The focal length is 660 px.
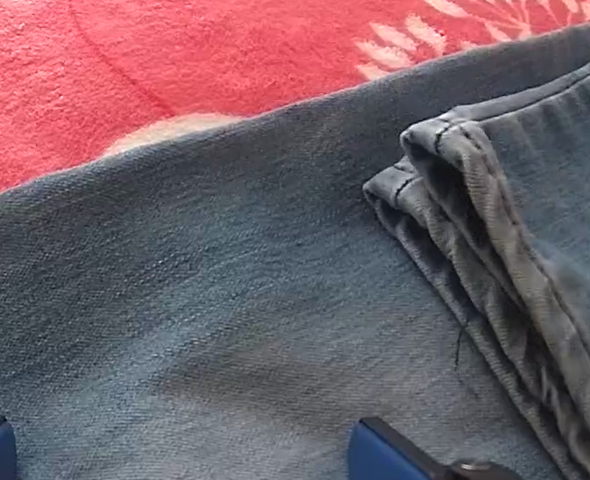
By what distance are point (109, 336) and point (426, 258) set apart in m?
0.09

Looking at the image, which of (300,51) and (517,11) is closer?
(300,51)

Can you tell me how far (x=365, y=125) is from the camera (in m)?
0.20

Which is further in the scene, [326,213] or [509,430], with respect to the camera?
[326,213]

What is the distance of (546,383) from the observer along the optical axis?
153mm

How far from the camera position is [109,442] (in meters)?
0.14

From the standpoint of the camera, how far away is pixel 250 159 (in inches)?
7.51

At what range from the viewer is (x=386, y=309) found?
17.2 cm

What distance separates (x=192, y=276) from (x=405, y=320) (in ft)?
0.19

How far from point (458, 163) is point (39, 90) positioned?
0.16 metres

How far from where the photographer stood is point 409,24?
0.906 ft

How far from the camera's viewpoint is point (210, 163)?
18.8 cm

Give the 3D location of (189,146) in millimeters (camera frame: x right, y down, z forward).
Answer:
(-30, -28, 189)

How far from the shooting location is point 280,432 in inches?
5.92

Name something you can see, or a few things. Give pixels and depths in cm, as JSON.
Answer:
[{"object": "red flowered bedspread", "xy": [46, 11], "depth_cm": 27.1}]

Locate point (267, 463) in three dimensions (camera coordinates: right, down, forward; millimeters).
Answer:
(-5, 51, 145)

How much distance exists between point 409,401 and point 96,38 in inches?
7.64

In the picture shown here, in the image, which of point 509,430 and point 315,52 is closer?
point 509,430
